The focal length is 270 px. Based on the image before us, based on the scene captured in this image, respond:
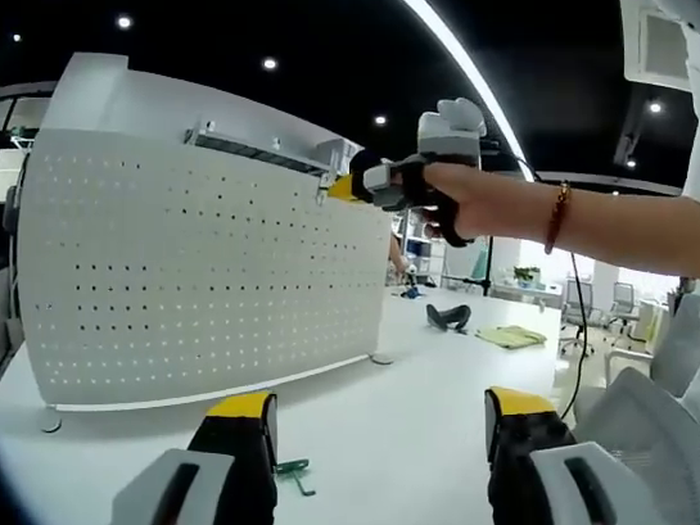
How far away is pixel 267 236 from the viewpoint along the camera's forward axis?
412mm

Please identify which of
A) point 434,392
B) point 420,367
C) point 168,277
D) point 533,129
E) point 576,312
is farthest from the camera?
point 533,129

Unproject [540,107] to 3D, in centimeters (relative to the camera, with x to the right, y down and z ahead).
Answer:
(227.4, -195.2, 232.0)

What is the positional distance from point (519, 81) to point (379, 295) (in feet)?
10.01

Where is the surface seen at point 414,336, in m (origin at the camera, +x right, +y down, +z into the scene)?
(0.198, 0.233, 0.810)

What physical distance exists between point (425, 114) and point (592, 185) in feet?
18.91

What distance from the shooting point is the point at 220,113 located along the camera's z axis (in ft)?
7.75

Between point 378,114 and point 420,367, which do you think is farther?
point 378,114

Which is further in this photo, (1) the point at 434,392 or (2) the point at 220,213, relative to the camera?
(1) the point at 434,392

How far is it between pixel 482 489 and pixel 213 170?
53.3cm

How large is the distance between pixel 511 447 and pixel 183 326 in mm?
394

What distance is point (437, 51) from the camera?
1994mm

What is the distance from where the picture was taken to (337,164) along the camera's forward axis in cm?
290.1

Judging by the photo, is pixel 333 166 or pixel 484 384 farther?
pixel 333 166

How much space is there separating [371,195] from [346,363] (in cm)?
40.8

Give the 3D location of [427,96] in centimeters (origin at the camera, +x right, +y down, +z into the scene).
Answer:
(90.6, -207.0, 282.7)

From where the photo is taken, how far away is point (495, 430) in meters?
0.07

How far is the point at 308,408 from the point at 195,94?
306.9cm

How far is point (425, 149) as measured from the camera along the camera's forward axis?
0.25 meters

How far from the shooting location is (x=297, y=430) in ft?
1.06

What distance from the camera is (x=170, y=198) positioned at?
0.29 m

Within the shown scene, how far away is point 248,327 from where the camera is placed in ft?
1.32

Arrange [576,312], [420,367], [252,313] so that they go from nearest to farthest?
[252,313]
[420,367]
[576,312]
